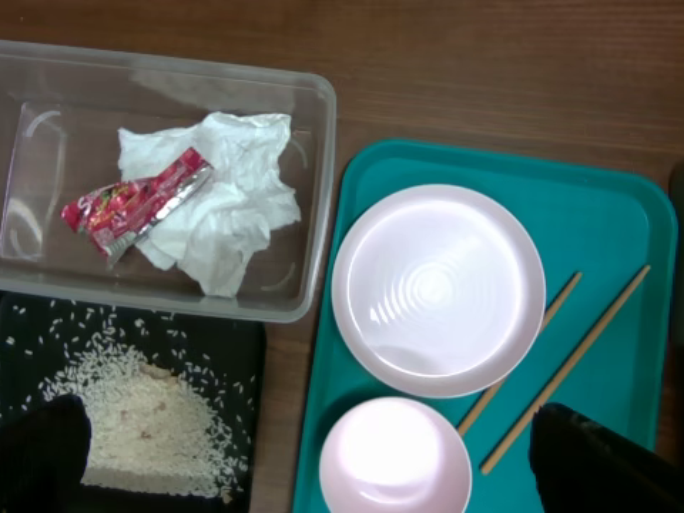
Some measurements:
In 3D, how far are the fingertips from the red wrapper seen at (116, 214)? (Unit: millimetres)

362

Horizontal alignment with the black tray seen at (230, 341) requires moving which way, left or right?

left

Would the gripper still be short of the black tray seen at (230, 341) after advancing 360 mm in the direction it points?

no

From the tips of the fingers, how far forward along the approach axis is the white tissue seen at (207, 240)? (Unit: millimetres)

306

